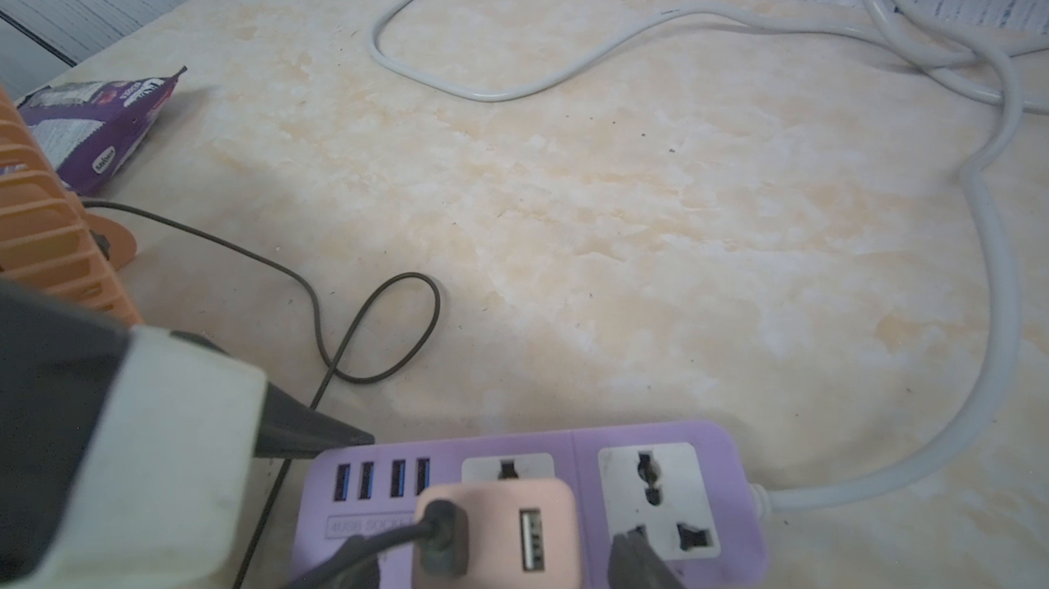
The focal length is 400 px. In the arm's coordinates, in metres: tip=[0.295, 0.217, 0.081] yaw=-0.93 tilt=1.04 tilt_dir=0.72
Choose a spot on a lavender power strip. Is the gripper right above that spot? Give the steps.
Lavender power strip: at (351, 502)
Going straight down, the gripper lands at: (496, 532)
Gap right in the image ≈ -0.055 m
Gap up in the image ≈ 0.011 m
Image right, in the arm's axes = (cos(yaw), sin(yaw)) = (cos(-0.93), sin(-0.93)) = (0.598, -0.802)
Image up, in the arm's axes = (-sin(yaw), cos(yaw)) = (0.802, 0.598)
Move = gap right × image right + gap up × image up = -0.055 × (0.598, -0.802) + 0.011 × (0.802, 0.598) = (-0.024, 0.051) m
Goal = tip + move = (0.295, 0.217) + (-0.024, 0.051) = (0.271, 0.268) m
Length of the move = √((-0.024)² + 0.051²) = 0.056 m
Lined up (within 0.02 m)? 0.056 ≥ 0.02, so no
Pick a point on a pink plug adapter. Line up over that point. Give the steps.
Pink plug adapter: at (524, 542)
Going straight down, the gripper lands at: (496, 532)
Gap right in the image ≈ 0.007 m
Gap up in the image ≈ -0.002 m
Image right, in the arm's axes = (cos(yaw), sin(yaw)) = (cos(-0.93), sin(-0.93)) = (0.598, -0.802)
Image up, in the arm's axes = (-sin(yaw), cos(yaw)) = (0.802, 0.598)
Move = gap right × image right + gap up × image up = 0.007 × (0.598, -0.802) + (-0.002) × (0.802, 0.598) = (0.003, -0.007) m
Goal = tip + move = (0.295, 0.217) + (0.003, -0.007) = (0.298, 0.210) m
Length of the move = √(0.003² + (-0.007)²) = 0.008 m
Lined up before the move (within 0.02 m)? 0.008 < 0.02, so yes
